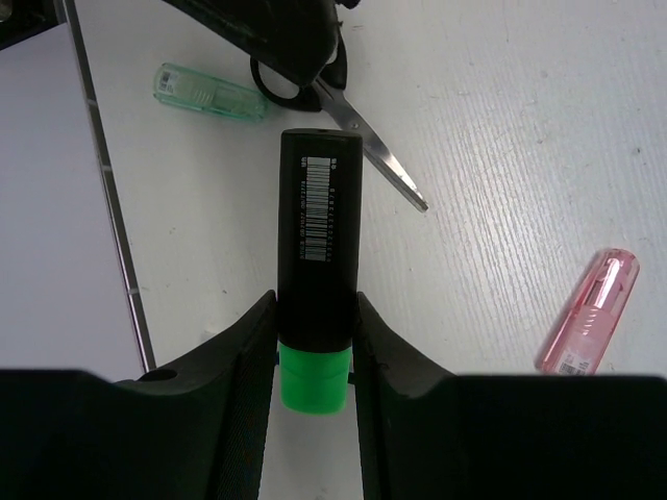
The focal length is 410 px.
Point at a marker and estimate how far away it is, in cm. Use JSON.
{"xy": [320, 160], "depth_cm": 11.7}
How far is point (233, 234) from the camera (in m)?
0.287
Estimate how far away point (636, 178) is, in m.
0.236
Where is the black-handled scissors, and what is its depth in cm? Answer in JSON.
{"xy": [320, 96], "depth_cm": 26.9}
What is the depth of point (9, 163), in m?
0.323
